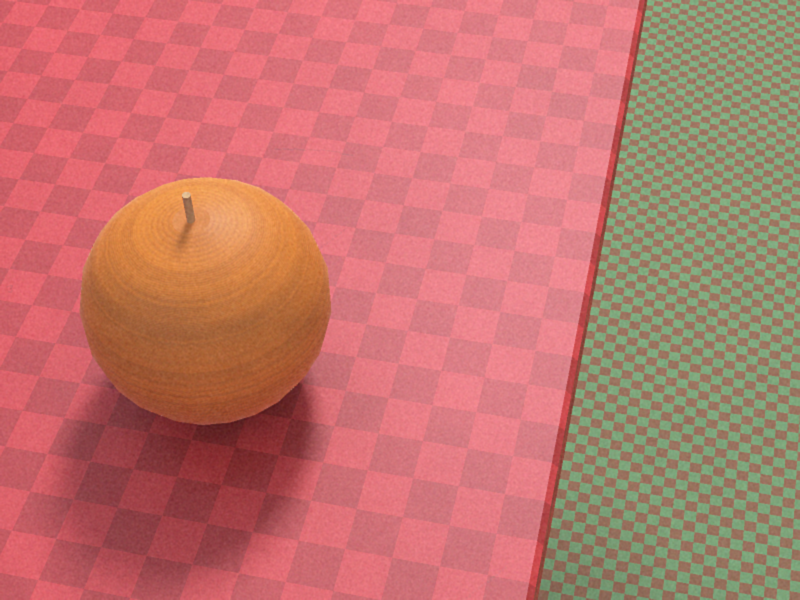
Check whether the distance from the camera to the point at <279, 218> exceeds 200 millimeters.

yep

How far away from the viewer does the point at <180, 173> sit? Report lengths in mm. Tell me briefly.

Roughly 529 millimeters from the viewpoint.

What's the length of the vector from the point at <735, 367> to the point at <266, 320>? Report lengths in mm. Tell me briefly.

Best guess: 1157 millimeters.

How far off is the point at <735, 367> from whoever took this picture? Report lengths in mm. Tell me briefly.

It's 1499 millimeters away.

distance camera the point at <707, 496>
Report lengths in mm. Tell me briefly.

Estimated at 1397 millimeters.

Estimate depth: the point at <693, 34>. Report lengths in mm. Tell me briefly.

That's 1855 millimeters.

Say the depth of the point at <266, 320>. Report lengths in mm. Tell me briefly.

Around 411 millimeters.

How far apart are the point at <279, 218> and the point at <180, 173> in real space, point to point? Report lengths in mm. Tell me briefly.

Best guess: 115 millimeters.

